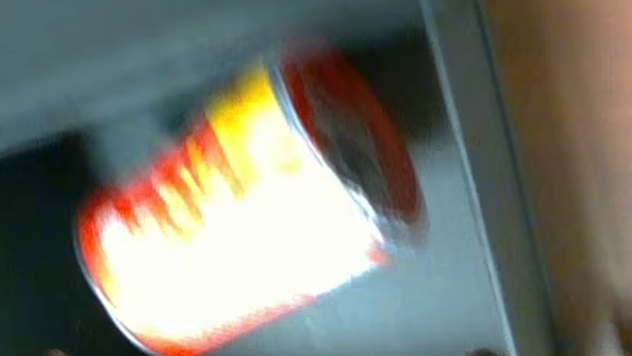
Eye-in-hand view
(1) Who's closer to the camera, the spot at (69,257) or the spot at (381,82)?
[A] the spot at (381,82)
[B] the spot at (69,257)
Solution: A
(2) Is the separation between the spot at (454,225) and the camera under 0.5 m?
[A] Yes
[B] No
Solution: A
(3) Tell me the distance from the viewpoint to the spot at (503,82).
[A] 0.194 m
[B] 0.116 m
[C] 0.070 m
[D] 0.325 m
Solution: A
